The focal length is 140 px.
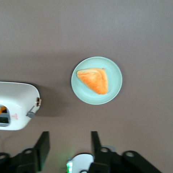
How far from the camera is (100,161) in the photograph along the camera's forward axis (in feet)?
0.303

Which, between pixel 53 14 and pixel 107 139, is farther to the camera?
pixel 107 139

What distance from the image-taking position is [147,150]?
694 mm

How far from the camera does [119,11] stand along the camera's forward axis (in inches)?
19.19

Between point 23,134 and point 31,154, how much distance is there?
2.155 feet

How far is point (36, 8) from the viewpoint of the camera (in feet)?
1.585

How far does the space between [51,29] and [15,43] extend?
15.7 cm

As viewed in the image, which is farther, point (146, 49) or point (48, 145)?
point (146, 49)

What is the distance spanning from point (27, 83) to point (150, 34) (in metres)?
0.519

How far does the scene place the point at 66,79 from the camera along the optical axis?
0.572 m

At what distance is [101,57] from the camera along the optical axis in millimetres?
529

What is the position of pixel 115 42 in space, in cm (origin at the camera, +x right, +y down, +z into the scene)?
(10.6, -16.3, 52.2)

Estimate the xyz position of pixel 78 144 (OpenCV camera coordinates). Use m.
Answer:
(-0.039, 0.290, 0.687)

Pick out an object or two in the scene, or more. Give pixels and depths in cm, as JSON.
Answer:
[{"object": "toaster", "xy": [2, 101], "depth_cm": 43.7}]

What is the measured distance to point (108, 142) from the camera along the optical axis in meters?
0.679

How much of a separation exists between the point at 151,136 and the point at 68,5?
0.661m

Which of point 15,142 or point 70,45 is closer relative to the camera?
point 70,45

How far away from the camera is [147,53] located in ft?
1.756
